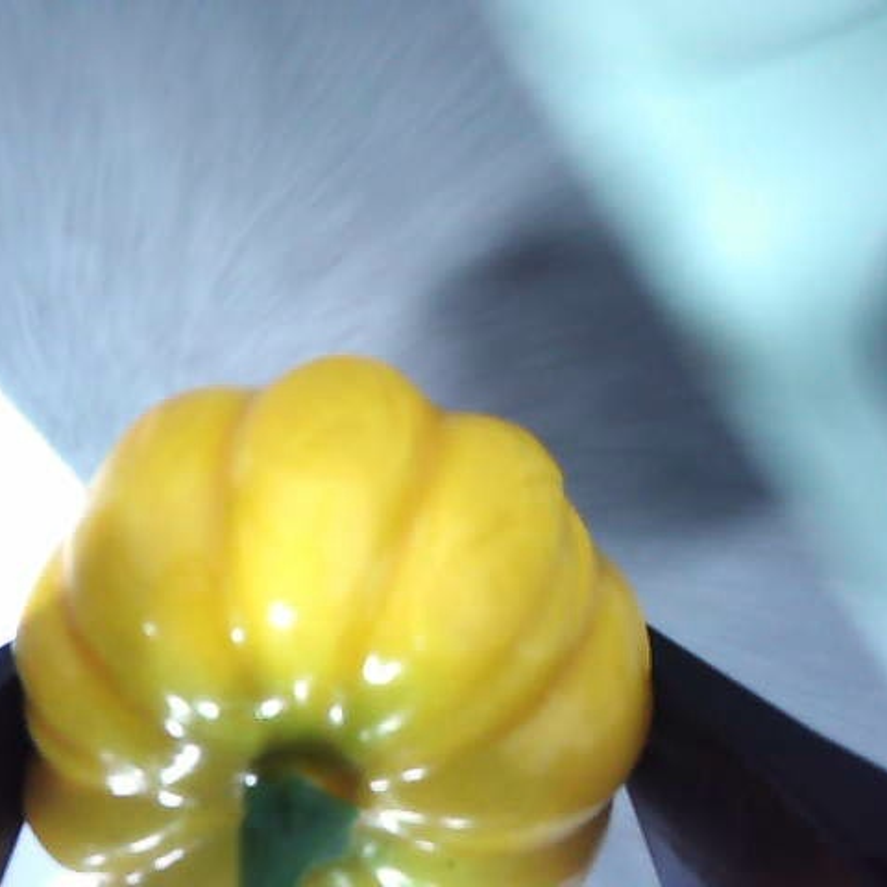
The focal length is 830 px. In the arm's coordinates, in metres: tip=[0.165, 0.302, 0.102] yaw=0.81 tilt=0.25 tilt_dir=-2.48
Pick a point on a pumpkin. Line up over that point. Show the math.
Pumpkin: at (333, 612)
Where the gripper would land: (333, 641)
Gap right in the picture ≈ 0.009 m
Gap up in the picture ≈ 0.028 m
Picture right, in the arm's axes = (cos(yaw), sin(yaw)) = (cos(0.81), sin(0.81)) = (0.689, 0.724)
Picture up, in the arm's axes = (-sin(yaw), cos(yaw)) = (-0.724, 0.689)
Move = gap right × picture right + gap up × picture up = 0.009 × (0.689, 0.724) + 0.028 × (-0.724, 0.689) = (-0.014, 0.026) m
Goal = tip + move = (0.165, 0.302) + (-0.014, 0.026) = (0.151, 0.328) m
Distance to move = √((-0.014)² + 0.026²) = 0.030 m
Already lined up (within 0.02 m)? 0.030 ≥ 0.02, so no
